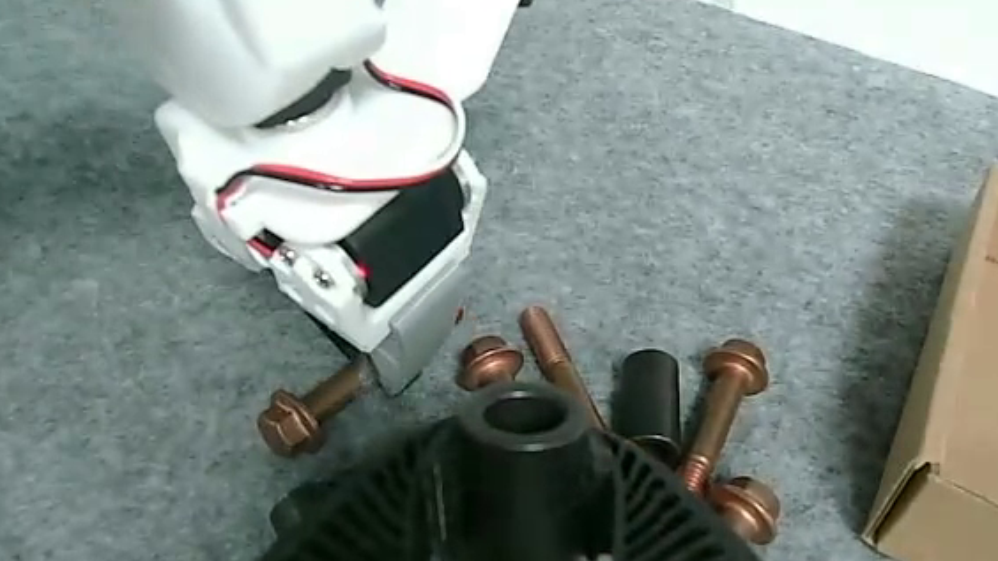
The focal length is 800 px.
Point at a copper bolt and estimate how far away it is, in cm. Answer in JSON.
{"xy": [289, 423], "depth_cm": 21.5}
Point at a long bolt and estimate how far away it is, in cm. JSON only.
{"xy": [491, 361], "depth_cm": 23.5}
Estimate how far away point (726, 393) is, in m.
0.238
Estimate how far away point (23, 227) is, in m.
0.276
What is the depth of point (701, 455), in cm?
22.3
